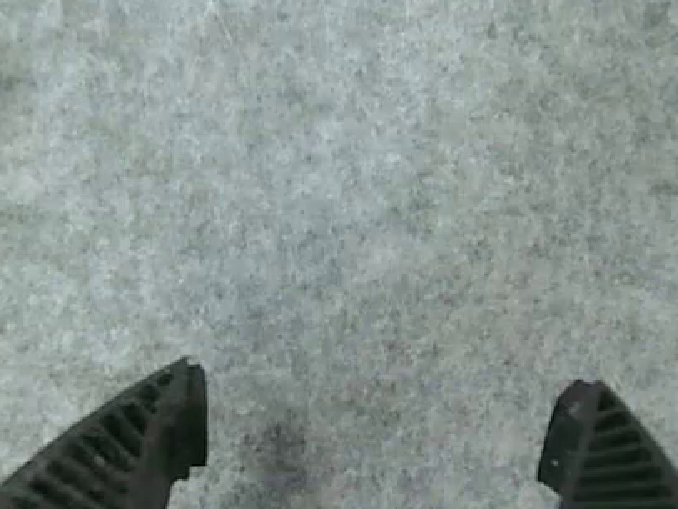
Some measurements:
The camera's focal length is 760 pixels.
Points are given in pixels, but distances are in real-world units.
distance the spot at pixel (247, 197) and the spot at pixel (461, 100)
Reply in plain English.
Best guess: 0.044 m.
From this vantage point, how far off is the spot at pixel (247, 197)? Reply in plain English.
Maybe 0.137 m.
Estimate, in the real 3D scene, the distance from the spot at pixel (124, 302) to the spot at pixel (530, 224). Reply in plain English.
Approximately 0.076 m.
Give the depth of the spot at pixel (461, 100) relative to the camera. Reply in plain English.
I'd estimate 0.146 m.
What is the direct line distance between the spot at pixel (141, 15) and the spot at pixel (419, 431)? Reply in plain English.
About 0.090 m, straight-line.
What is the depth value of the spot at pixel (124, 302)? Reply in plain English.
The depth is 0.131 m.
